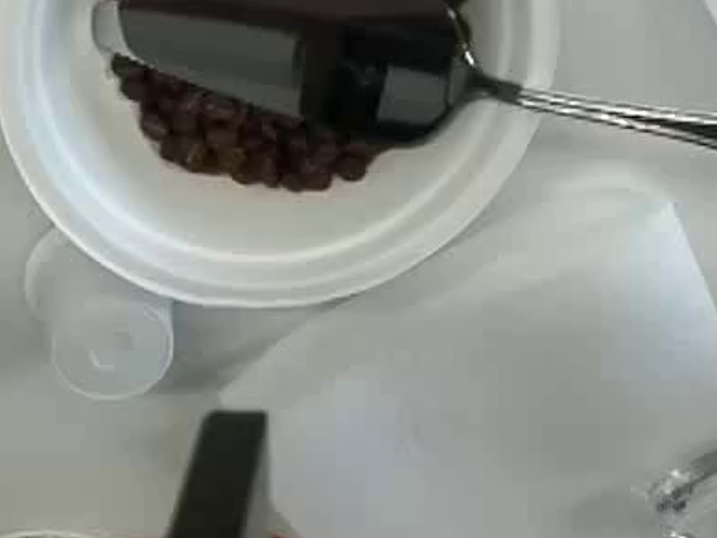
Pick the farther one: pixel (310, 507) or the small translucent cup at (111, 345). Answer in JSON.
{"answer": "pixel (310, 507)"}
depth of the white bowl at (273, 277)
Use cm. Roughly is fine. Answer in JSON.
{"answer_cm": 41}
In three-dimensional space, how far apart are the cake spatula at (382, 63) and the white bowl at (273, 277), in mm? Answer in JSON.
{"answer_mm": 72}
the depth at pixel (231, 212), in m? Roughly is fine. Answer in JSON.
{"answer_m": 0.42}
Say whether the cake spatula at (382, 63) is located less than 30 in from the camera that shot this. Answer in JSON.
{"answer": true}
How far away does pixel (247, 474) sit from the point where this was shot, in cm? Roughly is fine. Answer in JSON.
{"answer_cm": 14}
